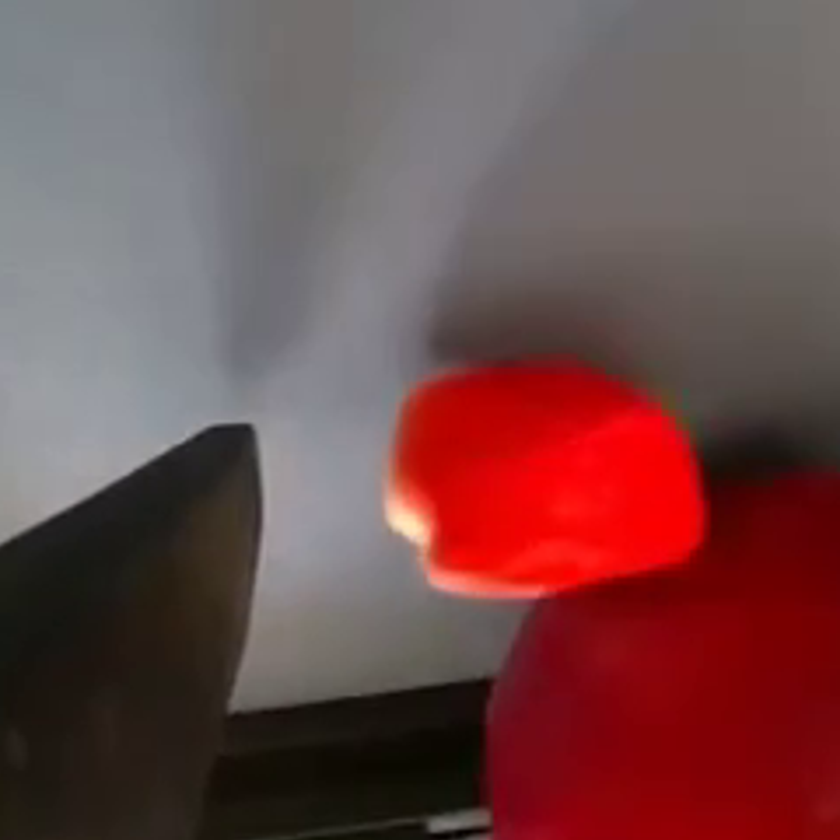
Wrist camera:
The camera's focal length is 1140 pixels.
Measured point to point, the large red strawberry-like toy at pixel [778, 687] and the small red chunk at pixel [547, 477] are 2.8 cm apart.
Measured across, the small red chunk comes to 2.9 cm.
